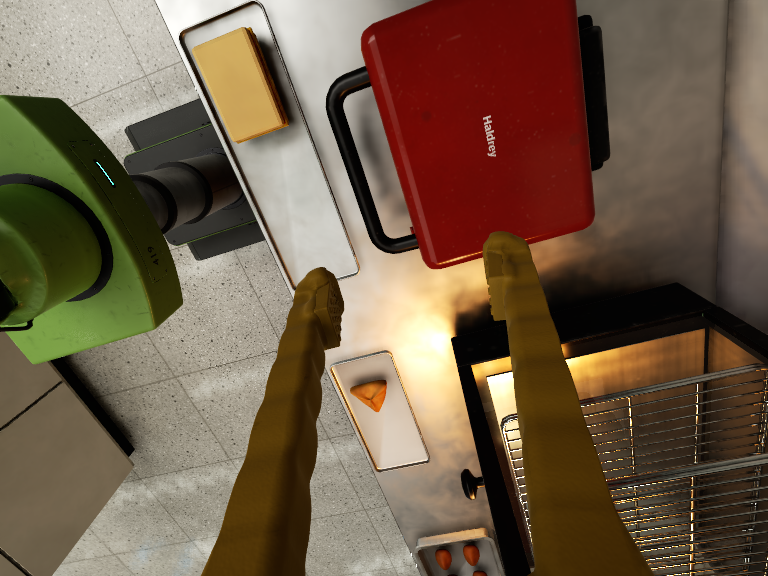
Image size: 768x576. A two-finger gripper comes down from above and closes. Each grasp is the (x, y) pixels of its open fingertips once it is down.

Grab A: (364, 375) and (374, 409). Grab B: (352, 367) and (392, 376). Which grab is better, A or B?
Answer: A

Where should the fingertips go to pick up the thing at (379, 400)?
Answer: [[348, 390], [391, 385]]

